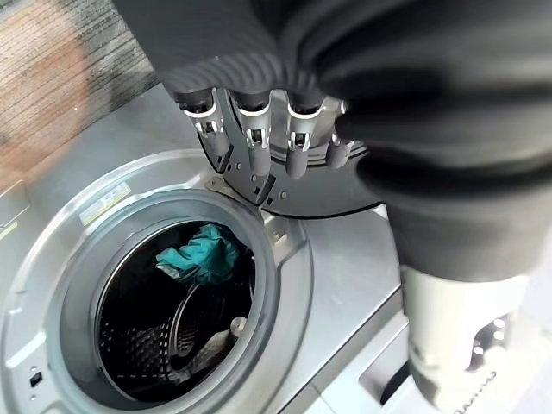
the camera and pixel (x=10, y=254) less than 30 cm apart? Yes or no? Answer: no
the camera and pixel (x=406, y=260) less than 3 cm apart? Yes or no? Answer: no
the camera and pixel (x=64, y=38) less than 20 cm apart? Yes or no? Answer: no
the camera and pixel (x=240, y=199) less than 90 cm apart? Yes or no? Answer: yes
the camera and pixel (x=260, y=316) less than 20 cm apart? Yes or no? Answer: no
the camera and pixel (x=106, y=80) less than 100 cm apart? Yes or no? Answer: yes
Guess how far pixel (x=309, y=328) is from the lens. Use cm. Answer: Looking through the camera, pixel (x=309, y=328) is about 28.1 cm away.
